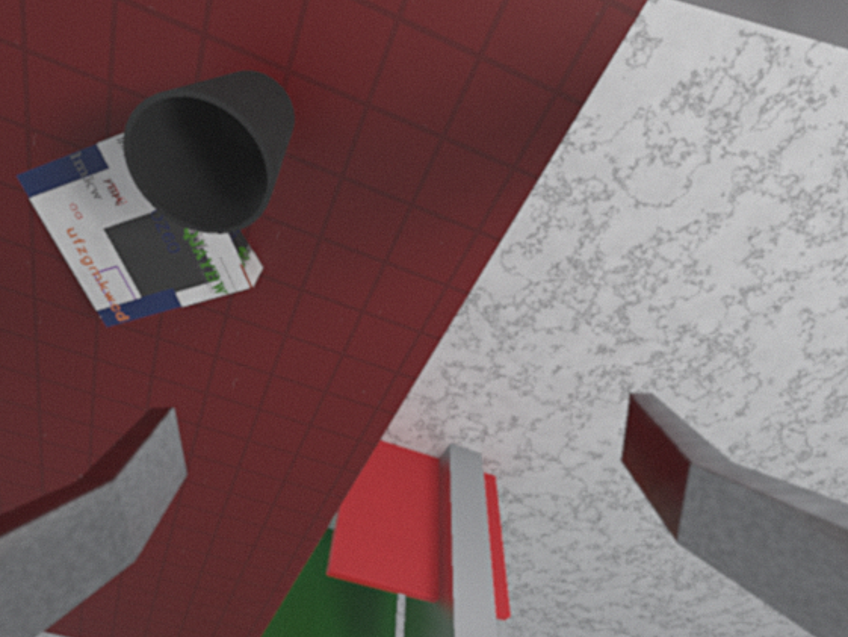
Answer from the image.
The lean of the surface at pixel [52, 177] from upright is 78°.
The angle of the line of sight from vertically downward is 38°.
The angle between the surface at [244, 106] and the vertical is 6°.
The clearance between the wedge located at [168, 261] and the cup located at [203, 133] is 2.7cm.
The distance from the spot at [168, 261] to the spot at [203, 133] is 11.4cm.
